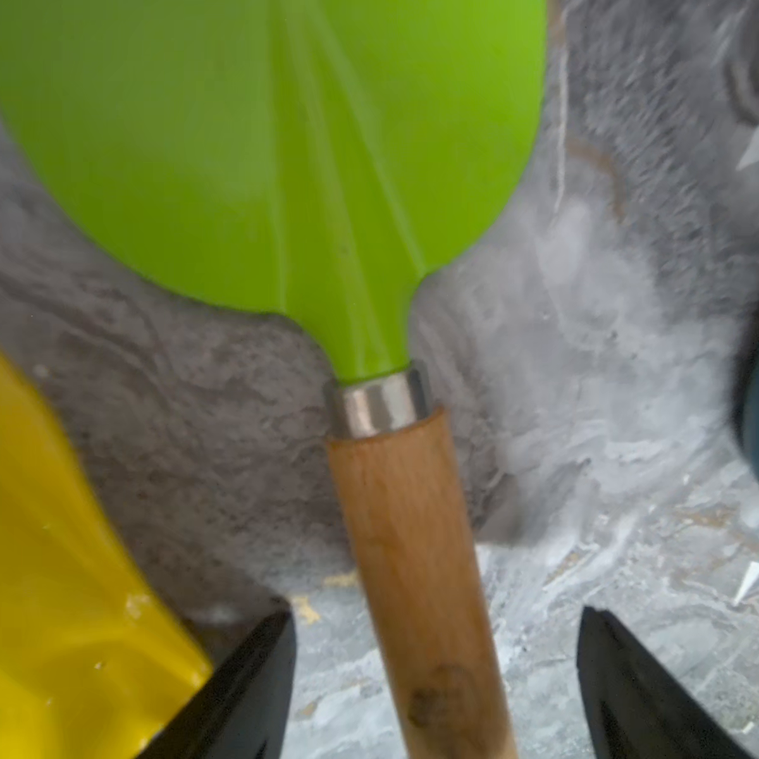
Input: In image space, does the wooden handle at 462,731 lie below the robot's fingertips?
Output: Yes
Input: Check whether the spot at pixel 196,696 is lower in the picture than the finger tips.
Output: Yes
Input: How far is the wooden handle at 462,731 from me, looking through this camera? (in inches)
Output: Approx. 3 inches
